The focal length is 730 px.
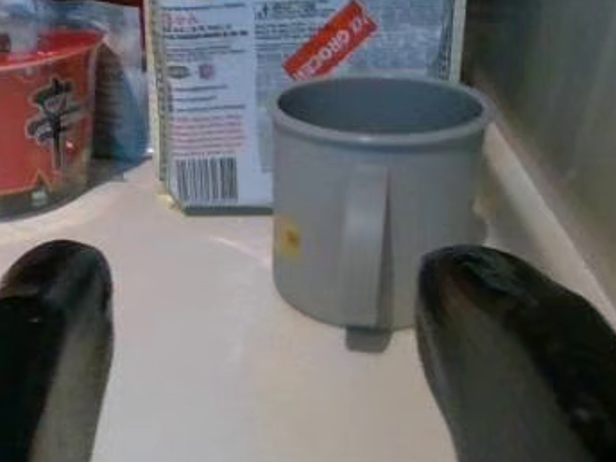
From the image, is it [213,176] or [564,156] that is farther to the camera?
[213,176]

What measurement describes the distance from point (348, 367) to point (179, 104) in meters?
0.151

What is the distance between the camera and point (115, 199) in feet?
1.246

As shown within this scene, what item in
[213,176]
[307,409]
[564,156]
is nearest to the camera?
[307,409]

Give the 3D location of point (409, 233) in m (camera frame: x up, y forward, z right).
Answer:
(-0.001, 0.259, 0.034)

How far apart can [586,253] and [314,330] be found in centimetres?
9.8

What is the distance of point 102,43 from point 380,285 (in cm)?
23.5

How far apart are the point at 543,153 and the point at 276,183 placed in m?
0.114

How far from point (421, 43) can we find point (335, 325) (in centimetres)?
13.3

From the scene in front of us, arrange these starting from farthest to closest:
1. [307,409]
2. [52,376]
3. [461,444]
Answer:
1. [307,409]
2. [461,444]
3. [52,376]

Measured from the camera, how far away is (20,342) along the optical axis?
70mm

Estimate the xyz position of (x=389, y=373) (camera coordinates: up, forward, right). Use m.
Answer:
(-0.049, 0.256, 0.027)

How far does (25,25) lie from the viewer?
0.398 m

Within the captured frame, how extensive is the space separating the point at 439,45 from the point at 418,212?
0.346ft

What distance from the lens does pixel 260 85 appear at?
0.332 meters

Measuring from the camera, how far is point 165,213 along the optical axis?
0.366 m

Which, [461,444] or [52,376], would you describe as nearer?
[52,376]

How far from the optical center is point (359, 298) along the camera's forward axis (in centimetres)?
24.8

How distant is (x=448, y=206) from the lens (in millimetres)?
265

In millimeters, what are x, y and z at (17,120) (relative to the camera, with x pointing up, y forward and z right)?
(53, 332, -139)

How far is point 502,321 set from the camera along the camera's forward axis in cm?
8.2

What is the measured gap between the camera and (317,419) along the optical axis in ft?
0.766

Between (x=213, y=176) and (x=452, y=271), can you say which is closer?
(x=452, y=271)
